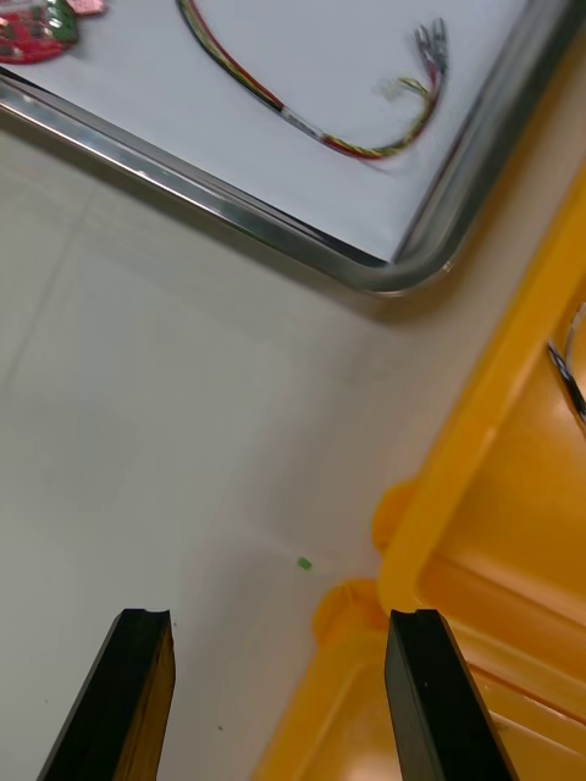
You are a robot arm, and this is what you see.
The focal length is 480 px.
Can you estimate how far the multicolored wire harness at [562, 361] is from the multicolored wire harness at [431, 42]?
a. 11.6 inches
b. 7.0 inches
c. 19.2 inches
b. 7.0 inches
